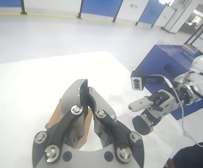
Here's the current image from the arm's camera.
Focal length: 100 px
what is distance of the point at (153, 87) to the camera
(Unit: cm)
About 63.1 centimeters.
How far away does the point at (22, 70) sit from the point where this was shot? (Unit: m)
It's about 0.335 meters away.
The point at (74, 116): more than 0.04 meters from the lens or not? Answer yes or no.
Yes
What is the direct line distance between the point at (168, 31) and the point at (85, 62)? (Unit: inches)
About 236.9 inches.
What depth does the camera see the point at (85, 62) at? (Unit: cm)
Somewhere near 51.3 centimeters.
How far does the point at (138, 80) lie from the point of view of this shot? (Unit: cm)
The point at (138, 80) sits about 31.7 centimeters away.
